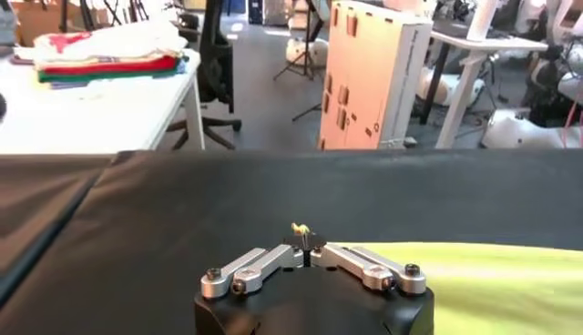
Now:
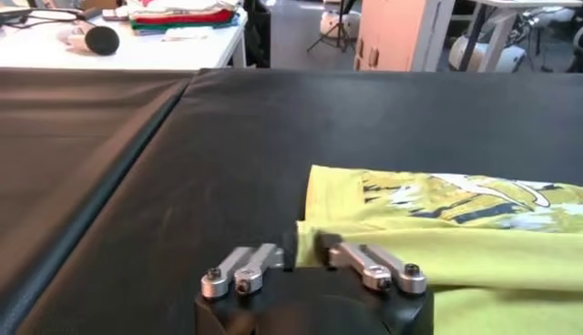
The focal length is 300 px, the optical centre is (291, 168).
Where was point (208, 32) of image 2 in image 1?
[145, 84]
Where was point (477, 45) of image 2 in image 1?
[442, 76]
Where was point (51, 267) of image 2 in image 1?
out of view
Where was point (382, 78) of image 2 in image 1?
[367, 166]
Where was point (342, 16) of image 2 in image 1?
[309, 44]
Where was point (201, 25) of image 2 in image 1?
[137, 75]
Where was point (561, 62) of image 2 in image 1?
[516, 91]
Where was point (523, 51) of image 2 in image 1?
[482, 82]
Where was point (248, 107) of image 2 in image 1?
[174, 239]
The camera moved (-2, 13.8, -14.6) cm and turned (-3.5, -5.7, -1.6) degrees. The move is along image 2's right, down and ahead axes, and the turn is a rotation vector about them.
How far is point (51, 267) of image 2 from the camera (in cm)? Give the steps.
Match in image 1: out of view, so can't triangulate
Estimated depth ≈ 23.4 cm
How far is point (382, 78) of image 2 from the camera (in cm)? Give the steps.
Match in image 1: (367, 166)
Lens distortion: small
With the camera's turn undone = (367, 166) rotated by (3.5, 5.7, 1.6) degrees = (400, 150)
Disparity in y = 150 − 78 = 72 px
Pixels from centre = 150 − 168 = -18 px
Depth = (focal length × move down − pixels from centre × move ahead) ÷ disparity = (300 × 13.8 − (-18) × (-14.6)) ÷ 72 = (4140 − 262.8) ÷ 72 = 3877.2 ÷ 72 = 53.8 cm
